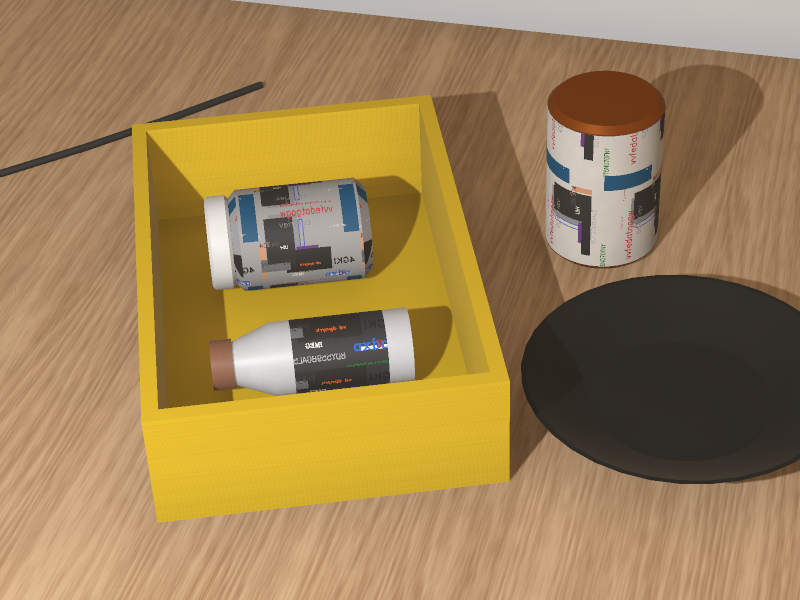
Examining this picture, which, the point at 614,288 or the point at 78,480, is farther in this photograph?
the point at 614,288

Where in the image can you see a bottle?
(317, 354)

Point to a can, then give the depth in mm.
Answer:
[603, 168], 1157 mm

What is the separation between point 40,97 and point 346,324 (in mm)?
424

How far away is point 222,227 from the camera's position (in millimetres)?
1158

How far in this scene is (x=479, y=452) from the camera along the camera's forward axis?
1038mm

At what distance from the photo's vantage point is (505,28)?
4.793ft

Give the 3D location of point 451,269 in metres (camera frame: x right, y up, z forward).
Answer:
(0.032, 0.019, 1.150)

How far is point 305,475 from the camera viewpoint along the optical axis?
3.384ft

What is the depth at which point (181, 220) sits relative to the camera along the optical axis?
126.4cm

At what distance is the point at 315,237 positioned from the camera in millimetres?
1159

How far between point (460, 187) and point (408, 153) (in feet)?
0.17

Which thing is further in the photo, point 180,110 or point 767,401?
point 180,110

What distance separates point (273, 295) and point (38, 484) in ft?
0.69

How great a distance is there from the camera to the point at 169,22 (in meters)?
1.49

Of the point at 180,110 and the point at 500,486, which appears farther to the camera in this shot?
the point at 180,110

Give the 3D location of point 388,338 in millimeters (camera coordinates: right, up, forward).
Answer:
(-7, -23, 1093)

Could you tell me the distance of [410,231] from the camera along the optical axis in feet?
4.08

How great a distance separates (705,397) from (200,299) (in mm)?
329
